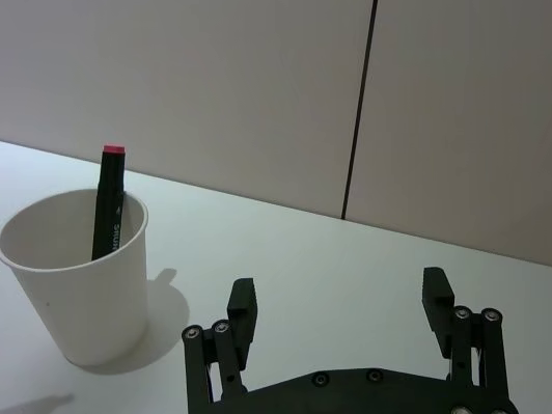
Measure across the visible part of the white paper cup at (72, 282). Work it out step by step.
Real size ≈ 12.9 cm
Edges: (72, 362), (74, 191)
Apparent size = √((74 - 72)² + (362 - 191)²) = 171 px
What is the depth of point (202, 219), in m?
0.480
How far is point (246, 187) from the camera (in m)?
0.516
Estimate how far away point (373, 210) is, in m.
0.488
